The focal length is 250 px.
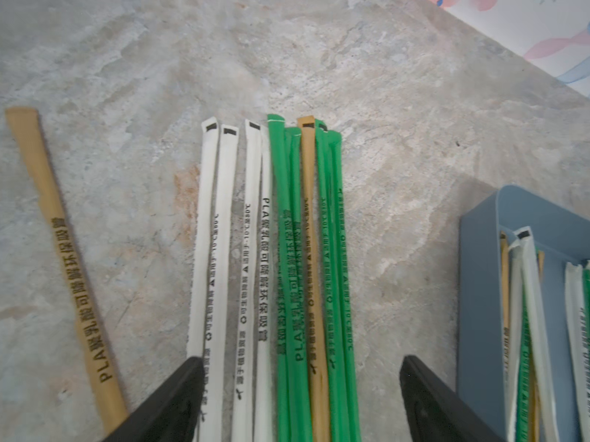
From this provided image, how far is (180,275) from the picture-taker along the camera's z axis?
157mm

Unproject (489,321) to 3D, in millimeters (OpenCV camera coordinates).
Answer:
(128, 62, 157)

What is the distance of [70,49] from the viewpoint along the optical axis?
194 millimetres

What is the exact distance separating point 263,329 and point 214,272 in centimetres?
4.5

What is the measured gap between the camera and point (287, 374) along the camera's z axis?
146 mm

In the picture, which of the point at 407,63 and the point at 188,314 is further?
the point at 407,63

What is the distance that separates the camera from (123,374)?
13.5 cm

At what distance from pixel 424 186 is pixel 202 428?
23.7cm

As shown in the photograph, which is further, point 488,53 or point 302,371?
point 488,53

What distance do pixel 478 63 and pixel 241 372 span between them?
16.91 inches

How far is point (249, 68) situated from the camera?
0.745 feet

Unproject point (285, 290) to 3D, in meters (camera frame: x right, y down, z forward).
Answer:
(-0.006, 0.042, 0.159)

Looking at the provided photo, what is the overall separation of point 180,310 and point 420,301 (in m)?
0.169

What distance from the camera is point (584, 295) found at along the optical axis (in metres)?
0.216

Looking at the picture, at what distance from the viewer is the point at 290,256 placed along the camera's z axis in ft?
0.531

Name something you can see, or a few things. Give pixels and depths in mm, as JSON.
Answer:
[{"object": "lone tan straw", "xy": [67, 260], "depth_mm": 143}]

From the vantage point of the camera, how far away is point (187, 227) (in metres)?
0.168

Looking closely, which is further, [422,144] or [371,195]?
[422,144]
